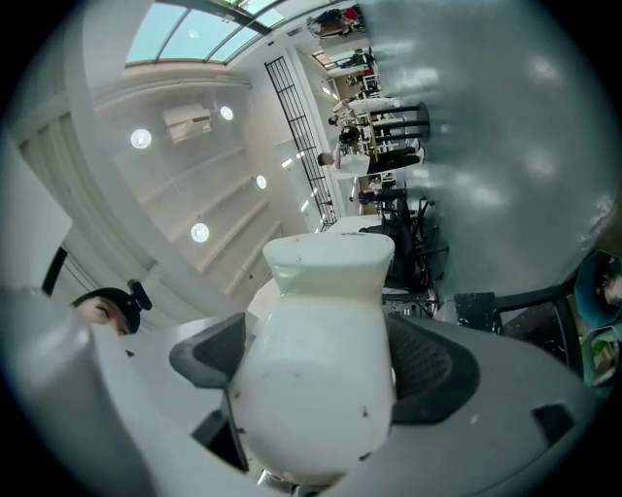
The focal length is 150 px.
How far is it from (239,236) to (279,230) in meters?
2.872

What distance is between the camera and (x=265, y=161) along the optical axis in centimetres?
620.7

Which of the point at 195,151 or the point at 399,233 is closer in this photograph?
the point at 399,233

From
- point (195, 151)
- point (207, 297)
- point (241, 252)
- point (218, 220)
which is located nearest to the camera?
point (207, 297)

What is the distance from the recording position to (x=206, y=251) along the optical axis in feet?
15.444

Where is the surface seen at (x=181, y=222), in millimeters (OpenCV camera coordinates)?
(-4219, -735, 3764)

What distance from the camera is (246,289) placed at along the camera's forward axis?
20.835 feet

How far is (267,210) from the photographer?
7.647m

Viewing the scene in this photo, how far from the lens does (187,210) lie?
3905mm

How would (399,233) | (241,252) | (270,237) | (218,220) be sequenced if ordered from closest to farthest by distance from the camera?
(399,233)
(218,220)
(241,252)
(270,237)

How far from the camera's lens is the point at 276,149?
6028mm

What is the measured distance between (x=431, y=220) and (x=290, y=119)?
20.079 feet

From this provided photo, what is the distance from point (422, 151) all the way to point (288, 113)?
5.372 meters

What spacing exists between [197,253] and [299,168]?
5847mm

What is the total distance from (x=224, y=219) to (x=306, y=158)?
440.2 cm

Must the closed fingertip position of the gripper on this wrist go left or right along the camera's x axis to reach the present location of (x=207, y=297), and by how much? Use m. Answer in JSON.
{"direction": "left", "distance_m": 1.229}

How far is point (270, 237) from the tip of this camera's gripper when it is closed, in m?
8.119

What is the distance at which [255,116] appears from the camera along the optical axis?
4.771 m

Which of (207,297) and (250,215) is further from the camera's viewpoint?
(250,215)

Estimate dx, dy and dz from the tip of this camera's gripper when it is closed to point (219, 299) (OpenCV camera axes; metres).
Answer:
(-1.146, 0.614, 1.470)

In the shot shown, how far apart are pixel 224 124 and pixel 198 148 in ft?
5.277

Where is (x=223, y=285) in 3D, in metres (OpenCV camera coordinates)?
(-3.635, 1.641, 5.319)

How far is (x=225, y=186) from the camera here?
520.6 centimetres

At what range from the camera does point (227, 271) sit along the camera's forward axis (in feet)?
18.252

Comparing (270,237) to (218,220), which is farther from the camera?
(270,237)

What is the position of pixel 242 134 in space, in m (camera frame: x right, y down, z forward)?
(-3.173, -5.049, 5.339)

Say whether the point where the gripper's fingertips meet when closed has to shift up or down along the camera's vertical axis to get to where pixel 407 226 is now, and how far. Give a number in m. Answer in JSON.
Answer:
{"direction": "up", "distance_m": 0.313}
